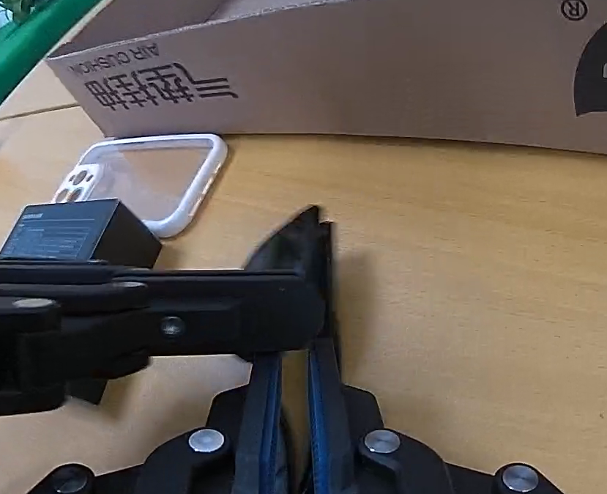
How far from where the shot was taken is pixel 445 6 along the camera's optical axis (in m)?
0.139

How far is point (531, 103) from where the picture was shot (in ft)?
0.529

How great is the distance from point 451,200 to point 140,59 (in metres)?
0.186

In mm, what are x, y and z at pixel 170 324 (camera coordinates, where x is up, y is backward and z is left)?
(-17, -92, 28)

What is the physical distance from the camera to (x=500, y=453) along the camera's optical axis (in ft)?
0.420

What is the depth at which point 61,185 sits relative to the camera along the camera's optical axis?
31.0 centimetres

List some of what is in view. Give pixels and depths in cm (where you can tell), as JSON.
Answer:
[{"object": "small black carton", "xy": [80, 227], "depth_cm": 21.1}, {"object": "clear phone case", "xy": [212, 163]}]

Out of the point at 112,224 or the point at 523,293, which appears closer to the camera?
the point at 523,293

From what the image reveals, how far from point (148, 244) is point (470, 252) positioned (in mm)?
162

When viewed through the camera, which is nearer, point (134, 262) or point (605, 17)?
point (605, 17)

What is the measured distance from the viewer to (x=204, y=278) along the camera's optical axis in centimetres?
10.3

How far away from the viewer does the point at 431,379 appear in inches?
5.99

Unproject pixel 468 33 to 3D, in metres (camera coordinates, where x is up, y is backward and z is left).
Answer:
(0.078, -0.145, -0.061)

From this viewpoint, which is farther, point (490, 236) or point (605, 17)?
point (490, 236)

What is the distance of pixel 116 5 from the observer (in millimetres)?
313

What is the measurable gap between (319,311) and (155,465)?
58 millimetres

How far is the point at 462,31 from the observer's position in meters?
0.145

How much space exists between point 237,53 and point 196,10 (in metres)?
0.239
